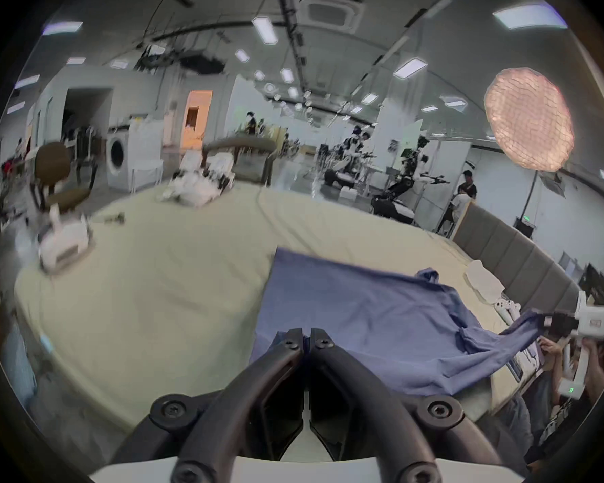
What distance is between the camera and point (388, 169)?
3.590m

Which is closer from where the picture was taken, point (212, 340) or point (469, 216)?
point (212, 340)

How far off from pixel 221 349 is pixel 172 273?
0.206 meters

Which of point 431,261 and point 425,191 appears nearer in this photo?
point 431,261

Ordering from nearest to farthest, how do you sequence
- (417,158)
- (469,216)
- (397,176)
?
(469,216) < (417,158) < (397,176)

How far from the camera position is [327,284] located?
0.442 meters

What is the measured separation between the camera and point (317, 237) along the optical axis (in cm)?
65.8

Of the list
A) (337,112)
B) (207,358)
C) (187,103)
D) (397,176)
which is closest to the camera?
(207,358)

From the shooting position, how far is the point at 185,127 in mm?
5502

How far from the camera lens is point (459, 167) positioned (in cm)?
214.5

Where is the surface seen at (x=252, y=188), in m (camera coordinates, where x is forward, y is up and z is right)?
(1.021, 0.297, -0.278)

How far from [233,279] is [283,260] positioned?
139 millimetres

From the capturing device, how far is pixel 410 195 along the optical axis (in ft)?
12.128

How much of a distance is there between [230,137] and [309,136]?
21.636ft

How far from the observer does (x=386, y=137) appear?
5.159 m

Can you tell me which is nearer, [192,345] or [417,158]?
[192,345]

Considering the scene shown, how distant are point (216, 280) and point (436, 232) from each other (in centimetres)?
333.2

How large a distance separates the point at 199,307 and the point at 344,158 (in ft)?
14.105

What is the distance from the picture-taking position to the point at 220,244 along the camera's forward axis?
478 millimetres

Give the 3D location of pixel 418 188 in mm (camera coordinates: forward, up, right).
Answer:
(3414, 1113, 2408)

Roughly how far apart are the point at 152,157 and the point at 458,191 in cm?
498.9

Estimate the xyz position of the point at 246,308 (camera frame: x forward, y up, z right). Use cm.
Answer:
(32.5, -12.1, -10.0)

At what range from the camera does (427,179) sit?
7.751 ft
